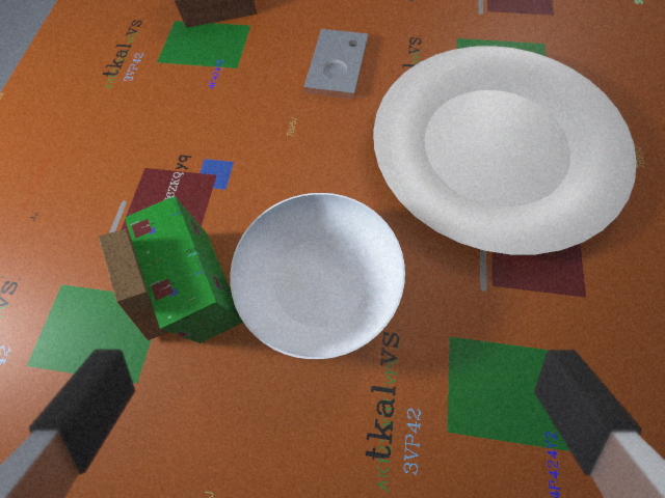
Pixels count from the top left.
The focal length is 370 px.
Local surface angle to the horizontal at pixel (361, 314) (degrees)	30
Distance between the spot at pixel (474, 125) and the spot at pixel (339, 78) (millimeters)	149
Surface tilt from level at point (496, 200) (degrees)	1
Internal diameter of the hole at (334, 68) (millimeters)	27
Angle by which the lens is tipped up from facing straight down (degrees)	22
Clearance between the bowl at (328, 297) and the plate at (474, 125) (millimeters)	37
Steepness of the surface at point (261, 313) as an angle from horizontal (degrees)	41
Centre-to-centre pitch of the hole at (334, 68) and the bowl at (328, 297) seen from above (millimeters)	240
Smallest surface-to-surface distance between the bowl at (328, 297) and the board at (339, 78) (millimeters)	143
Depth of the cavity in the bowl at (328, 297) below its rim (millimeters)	33
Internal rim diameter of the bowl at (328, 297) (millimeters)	131
